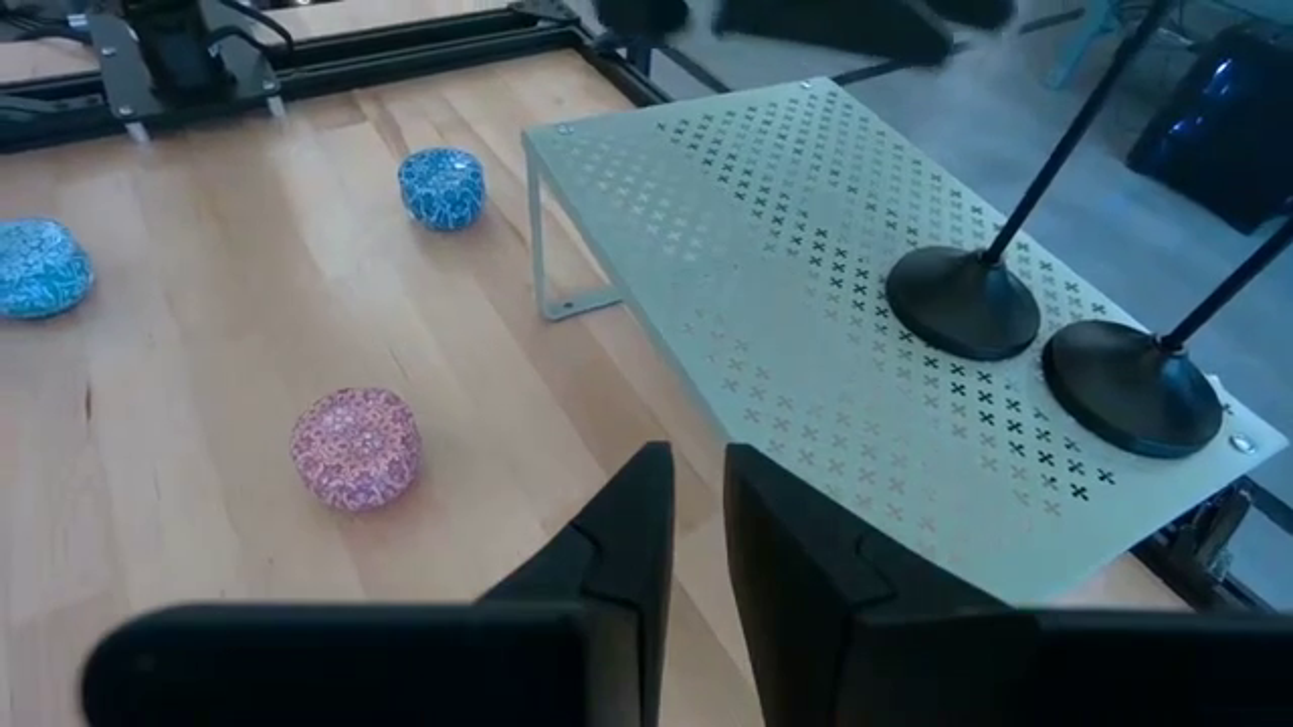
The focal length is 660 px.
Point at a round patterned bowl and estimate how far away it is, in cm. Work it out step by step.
Pixel: (356, 443)
Edges: (337, 391), (375, 506)
Apparent size = sqrt((375 - 337)**2 + (506 - 391)**2) = 121 px
True size ~ 6.5 cm
Distance = focal length * true size / apparent size = 660 * 6.5 / 121 = 35.5 cm
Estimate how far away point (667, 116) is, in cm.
38.7
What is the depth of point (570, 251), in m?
0.50
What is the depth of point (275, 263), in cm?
46.4
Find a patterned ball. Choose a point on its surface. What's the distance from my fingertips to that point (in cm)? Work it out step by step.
Where the fingertips would meet: at (707, 470), depth ~ 10.9 cm
Patterned ball: at (47, 273), depth ~ 39.7 cm
Forward = object depth - fingertip depth = 39.7 - 10.9 = 28.8 cm
Right of the fingertips ~ -37.4 cm
Down from the fingertips ~ -7.0 cm
Distance = sqrt(forward**2 + right**2 + down**2) = sqrt(28.8**2 + (-37.4)**2 + (-7.0)**2) = 47.7 cm
